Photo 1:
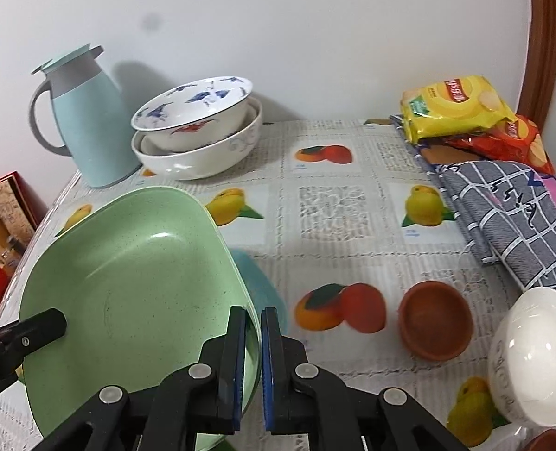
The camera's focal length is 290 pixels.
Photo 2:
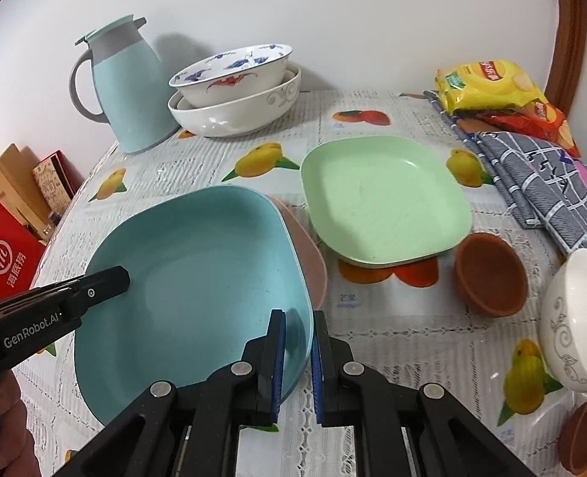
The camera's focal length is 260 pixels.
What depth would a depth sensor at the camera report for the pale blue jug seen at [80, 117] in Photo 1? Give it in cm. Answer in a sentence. That's 33.3 cm.
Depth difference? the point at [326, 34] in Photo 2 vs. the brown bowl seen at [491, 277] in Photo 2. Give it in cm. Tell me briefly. 17.8 cm behind.
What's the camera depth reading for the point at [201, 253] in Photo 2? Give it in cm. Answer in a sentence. The camera is 17.2 cm from the point at [201, 253] in Photo 2.
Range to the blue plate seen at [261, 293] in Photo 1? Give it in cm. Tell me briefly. About 22.5 cm from the camera.
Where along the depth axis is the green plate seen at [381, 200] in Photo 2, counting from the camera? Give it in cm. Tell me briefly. Around 23.9 cm.
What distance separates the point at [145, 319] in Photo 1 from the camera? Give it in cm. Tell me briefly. Maybe 14.1 cm.
